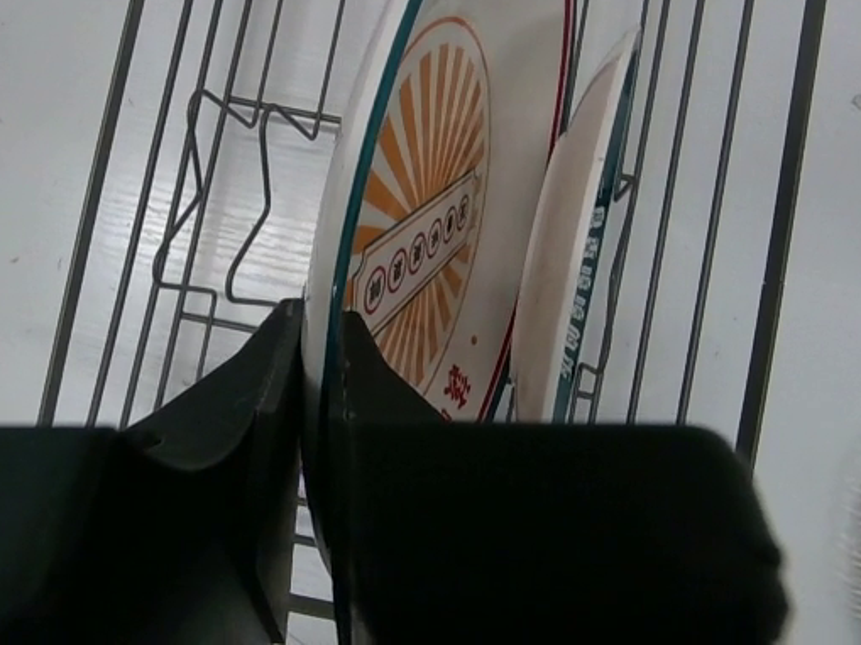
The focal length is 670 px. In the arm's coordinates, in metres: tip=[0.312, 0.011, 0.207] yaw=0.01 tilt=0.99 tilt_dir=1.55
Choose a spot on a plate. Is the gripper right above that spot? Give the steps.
Plate: at (586, 163)
Where the gripper would land: (319, 319)
Offset right in the image ~ 0.069 m
Offset up in the image ~ 0.041 m
Image right, in the arm's axes = (cos(yaw), sin(yaw)) = (cos(0.01), sin(0.01)) = (1.000, 0.010)
Image up, in the arm's axes = (-sin(yaw), cos(yaw)) = (-0.010, 1.000)
Move = offset right * image right + offset up * image up = 0.069 * (1.000, 0.010) + 0.041 * (-0.010, 1.000) = (0.069, 0.042) m
Target = tip + move = (0.312, 0.011) + (0.069, 0.042) = (0.381, 0.053) m
Length of the move = sqrt(0.069**2 + 0.042**2) = 0.081 m
Lined up (within 0.02 m)? 0.081 >= 0.02, so no
